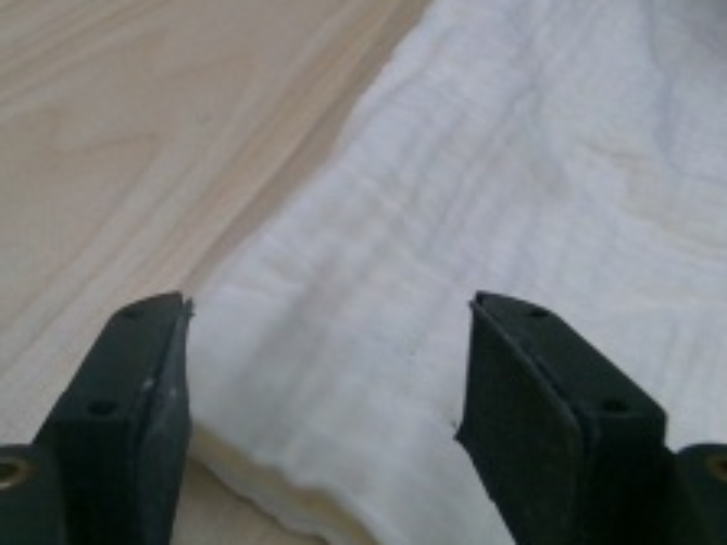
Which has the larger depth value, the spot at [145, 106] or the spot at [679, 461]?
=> The spot at [145, 106].
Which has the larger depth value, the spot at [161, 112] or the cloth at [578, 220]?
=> The cloth at [578, 220].
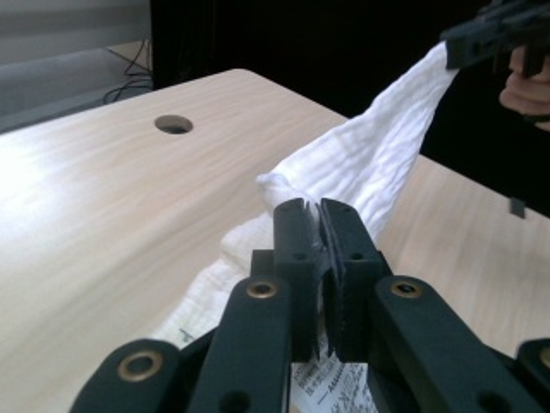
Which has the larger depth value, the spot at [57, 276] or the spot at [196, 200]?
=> The spot at [196, 200].
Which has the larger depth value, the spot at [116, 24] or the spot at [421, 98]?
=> The spot at [116, 24].
